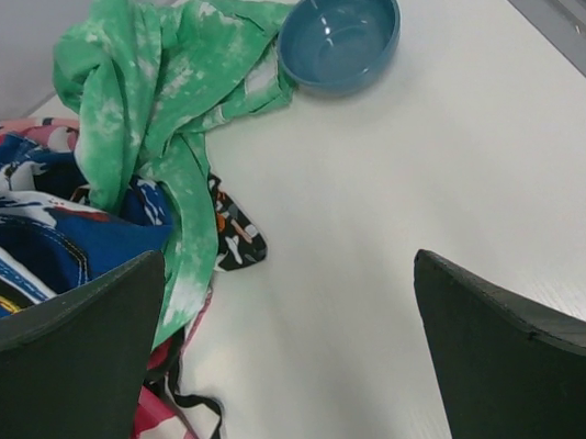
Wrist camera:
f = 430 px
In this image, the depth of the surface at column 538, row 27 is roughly 36 centimeters.
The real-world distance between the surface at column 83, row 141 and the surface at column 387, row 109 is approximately 28 centimeters.
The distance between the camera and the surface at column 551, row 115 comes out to 33 centimeters.
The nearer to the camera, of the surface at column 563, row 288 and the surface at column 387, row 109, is the surface at column 563, row 288.
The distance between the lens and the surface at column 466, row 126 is 36 centimeters.
